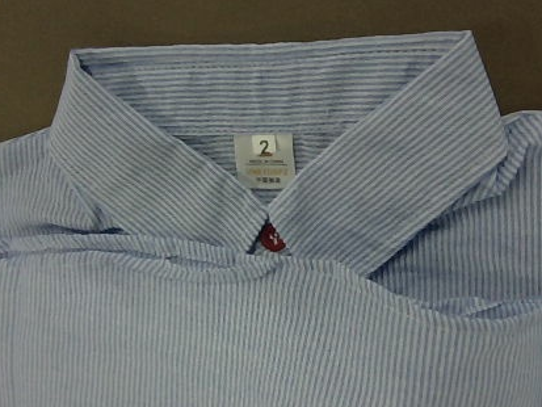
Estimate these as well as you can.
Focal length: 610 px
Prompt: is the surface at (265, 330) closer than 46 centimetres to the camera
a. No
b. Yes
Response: b

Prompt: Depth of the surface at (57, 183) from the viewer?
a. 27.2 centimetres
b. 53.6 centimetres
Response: a

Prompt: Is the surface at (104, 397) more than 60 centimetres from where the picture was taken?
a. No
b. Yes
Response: a

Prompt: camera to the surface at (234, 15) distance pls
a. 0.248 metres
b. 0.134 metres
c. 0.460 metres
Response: a

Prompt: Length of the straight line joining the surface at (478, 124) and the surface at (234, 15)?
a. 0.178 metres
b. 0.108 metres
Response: b

